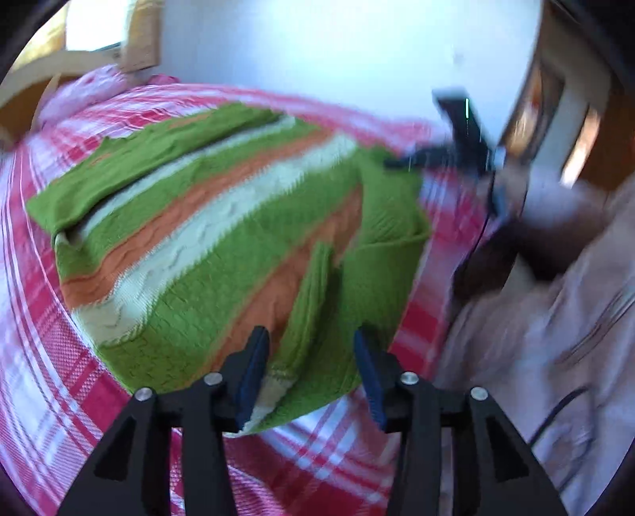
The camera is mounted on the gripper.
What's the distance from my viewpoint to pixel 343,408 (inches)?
4.8

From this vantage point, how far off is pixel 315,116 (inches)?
18.3

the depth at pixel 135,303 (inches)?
5.2

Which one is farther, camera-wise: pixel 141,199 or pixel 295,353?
pixel 141,199

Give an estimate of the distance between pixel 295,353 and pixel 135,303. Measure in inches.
4.4

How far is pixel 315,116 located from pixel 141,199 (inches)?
16.8

